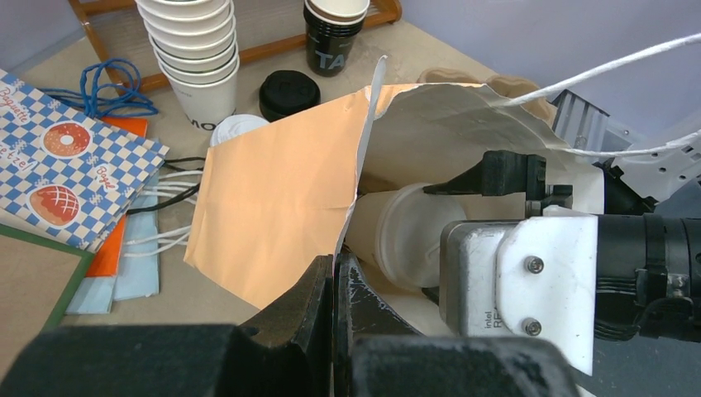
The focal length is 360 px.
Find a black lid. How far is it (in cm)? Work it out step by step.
Pixel: (290, 94)
Edge pixels: (260, 101), (314, 81)
Size in the image = sqrt((314 - 260)**2 + (101 - 81)**2) = 58 px
Physical size ~ 8.5 cm
Distance from the camera = focal length * physical size / size in the image = 360 * 8.5 / 58 = 52.8 cm
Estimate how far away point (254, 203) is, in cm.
21.4
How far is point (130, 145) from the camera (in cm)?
41.1
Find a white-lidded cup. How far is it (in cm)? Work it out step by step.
Pixel: (400, 218)
Edge pixels: (384, 274), (421, 184)
Size in the image = sqrt((421 - 384)**2 + (274 - 184)**2) = 97 px
Physical size ~ 7.4 cm
Distance from the camera = focal length * physical size / size in the image = 360 * 7.4 / 97 = 27.5 cm
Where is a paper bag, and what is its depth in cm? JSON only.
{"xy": [276, 200], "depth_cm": 19.2}
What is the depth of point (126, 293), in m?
0.38
